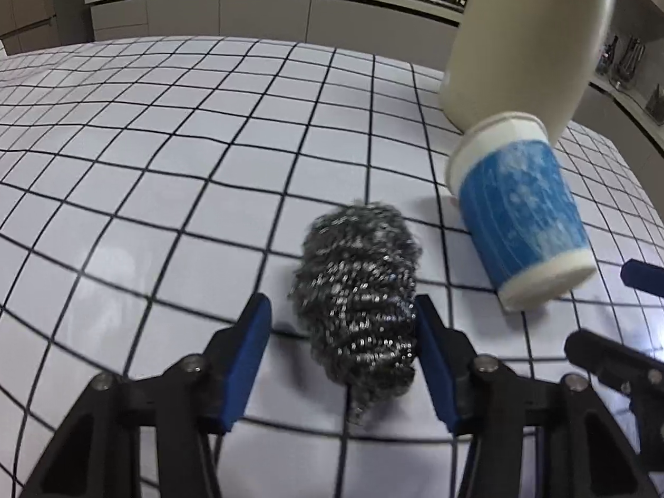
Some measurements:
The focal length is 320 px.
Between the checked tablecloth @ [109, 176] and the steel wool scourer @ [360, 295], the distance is seventeen centimetres.
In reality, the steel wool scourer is four centimetres wide.
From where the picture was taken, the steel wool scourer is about ten centimetres away.
